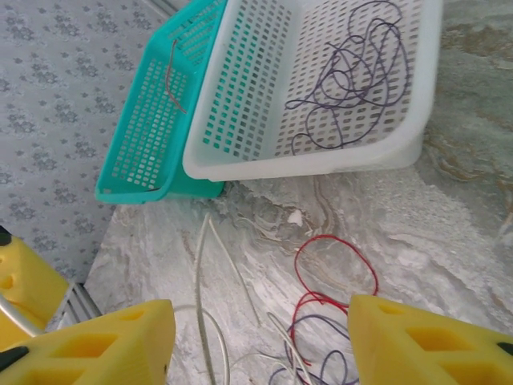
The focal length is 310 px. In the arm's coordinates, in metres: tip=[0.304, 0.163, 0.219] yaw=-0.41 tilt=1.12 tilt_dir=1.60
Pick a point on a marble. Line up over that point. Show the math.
Marble: pixel (430, 222)
Where the gripper would land: (446, 341)
Error right in the picture: about 0.014 m (measured parallel to the ground, though from here the point appears left of the landing spot)
Error up in the picture: about 0.089 m
Picture right, in the arm's axes = (cos(yaw), sin(yaw)) = (cos(-0.41), sin(-0.41)) = (0.917, -0.399)
Picture up, in the arm's axes = (-sin(yaw), cos(yaw)) = (0.399, 0.917)
Move = error right * picture right + error up * picture up = 0.014 * (0.917, -0.399) + 0.089 * (0.399, 0.917) = (0.048, 0.076) m
Goal = tip + move = (0.304, 0.163) + (0.048, 0.076) = (0.352, 0.239) m
Length of the move = sqrt(0.048^2 + 0.076^2) = 0.090 m
Lined up to begin with (within 0.02 m)? 0.090 >= 0.02, so no
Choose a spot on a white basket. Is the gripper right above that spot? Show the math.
White basket: pixel (271, 52)
Where the gripper would land: (446, 341)
Error right in the picture: about -0.105 m
Error up in the picture: about 0.371 m
Picture right, in the arm's axes = (cos(yaw), sin(yaw)) = (cos(-0.41), sin(-0.41)) = (0.917, -0.399)
Picture up, in the arm's axes = (-sin(yaw), cos(yaw)) = (0.399, 0.917)
Move = error right * picture right + error up * picture up = -0.105 * (0.917, -0.399) + 0.371 * (0.399, 0.917) = (0.052, 0.382) m
Goal = tip + move = (0.304, 0.163) + (0.052, 0.382) = (0.356, 0.545) m
Length of the move = sqrt(0.052^2 + 0.382^2) = 0.386 m
Lined up (within 0.02 m)? 0.386 >= 0.02, so no
